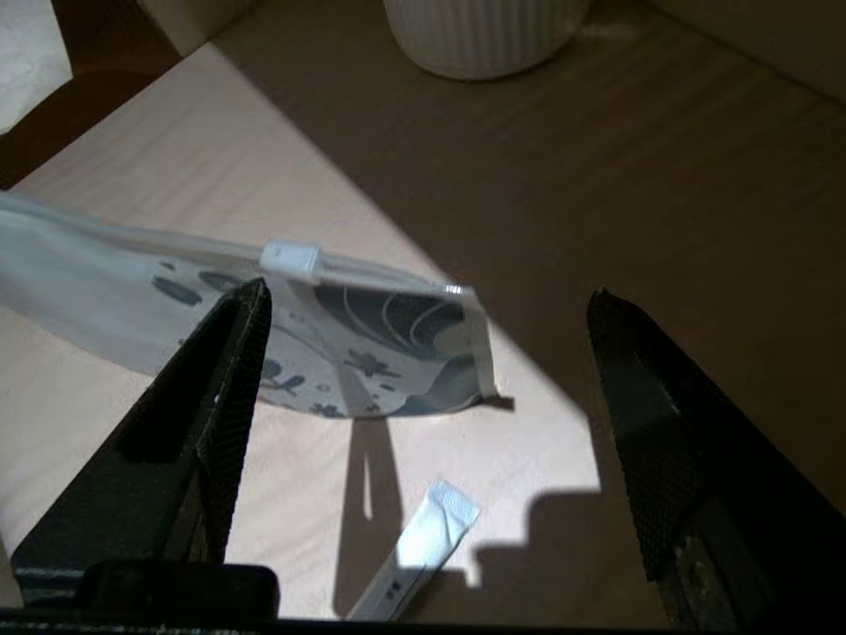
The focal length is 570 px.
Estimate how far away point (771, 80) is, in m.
0.21
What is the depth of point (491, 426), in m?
0.19
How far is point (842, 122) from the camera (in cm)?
20.0
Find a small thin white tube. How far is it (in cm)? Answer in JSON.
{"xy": [445, 517], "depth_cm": 17.2}
